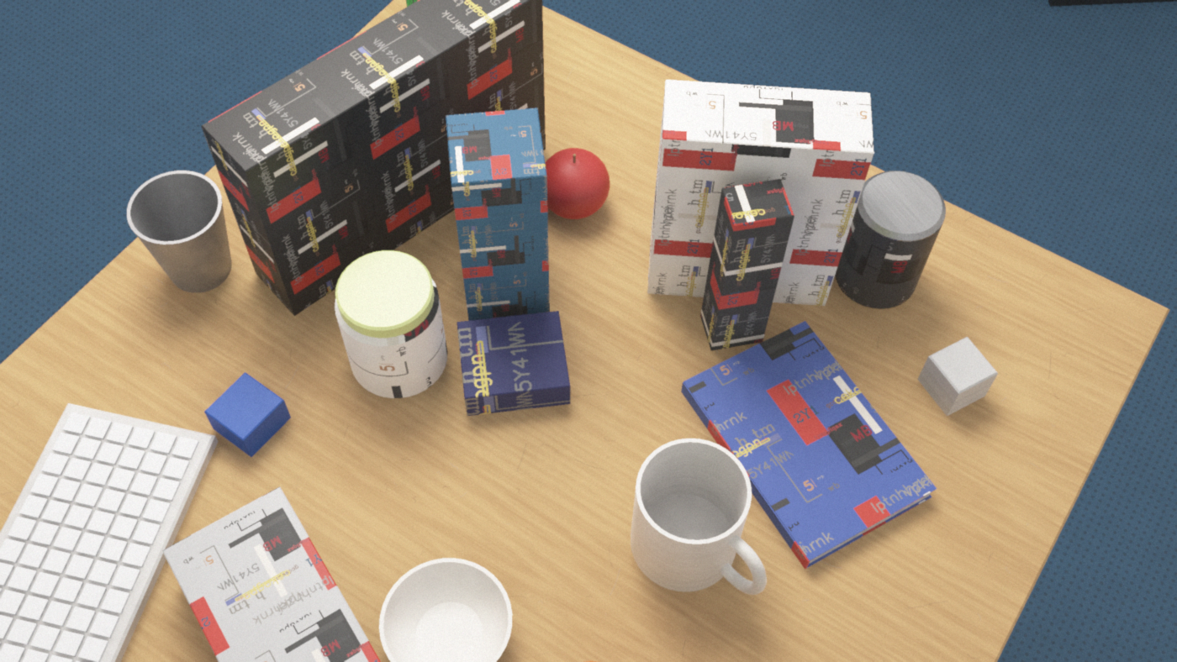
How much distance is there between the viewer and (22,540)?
0.958 meters

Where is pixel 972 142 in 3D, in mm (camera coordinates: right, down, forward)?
(685, -337, 2205)

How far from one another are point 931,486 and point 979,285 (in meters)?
0.224

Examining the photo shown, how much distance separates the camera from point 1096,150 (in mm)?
2199

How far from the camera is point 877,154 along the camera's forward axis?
2.186 m

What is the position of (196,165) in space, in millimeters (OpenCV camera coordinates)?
(-683, -288, 2150)

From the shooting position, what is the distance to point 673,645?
0.936 meters

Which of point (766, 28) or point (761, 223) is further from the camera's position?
point (766, 28)

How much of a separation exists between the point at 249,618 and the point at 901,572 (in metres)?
0.496

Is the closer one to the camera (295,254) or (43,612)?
(43,612)

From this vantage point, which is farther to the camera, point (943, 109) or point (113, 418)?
point (943, 109)

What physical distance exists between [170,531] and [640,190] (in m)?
0.517

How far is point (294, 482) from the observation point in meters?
1.003

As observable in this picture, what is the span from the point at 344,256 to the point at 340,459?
7.23 inches

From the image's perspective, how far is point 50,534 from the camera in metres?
0.958

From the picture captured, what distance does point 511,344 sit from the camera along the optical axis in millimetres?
1039

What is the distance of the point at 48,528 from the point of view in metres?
0.961
